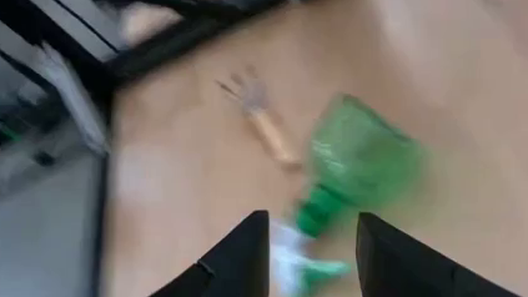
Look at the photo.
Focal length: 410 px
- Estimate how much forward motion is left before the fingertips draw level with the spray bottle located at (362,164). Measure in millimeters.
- Approximately 191mm.
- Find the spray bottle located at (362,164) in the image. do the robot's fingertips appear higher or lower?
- In the image, the robot's fingertips appear lower than the spray bottle located at (362,164).
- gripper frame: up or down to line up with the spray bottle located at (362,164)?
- It's down in the gripper's frame.
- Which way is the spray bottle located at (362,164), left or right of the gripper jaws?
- Going by the photo, right.
